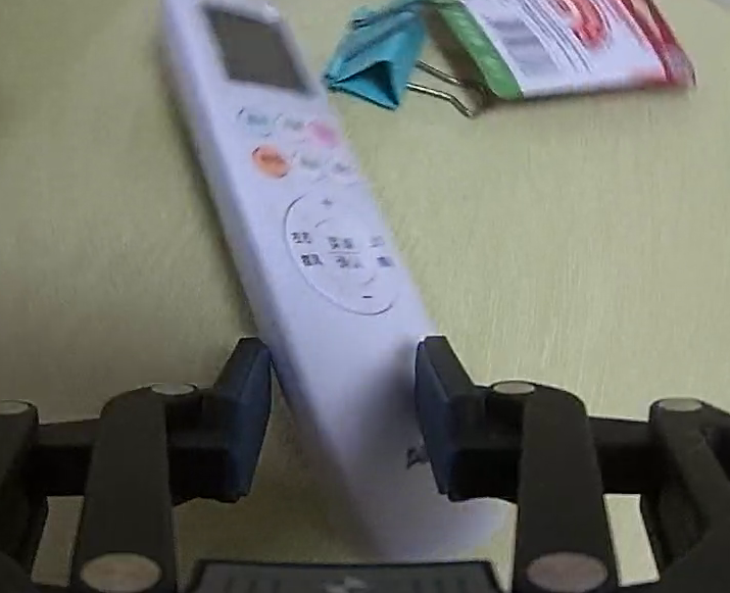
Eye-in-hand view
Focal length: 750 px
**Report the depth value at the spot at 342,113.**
I'd say 21.7 centimetres.

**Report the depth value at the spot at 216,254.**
I'd say 18.6 centimetres.

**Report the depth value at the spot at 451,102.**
I'd say 23.0 centimetres.

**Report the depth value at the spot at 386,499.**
I'd say 13.5 centimetres.

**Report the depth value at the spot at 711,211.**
I'd say 25.3 centimetres.

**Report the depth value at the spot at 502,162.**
I'd say 22.7 centimetres.

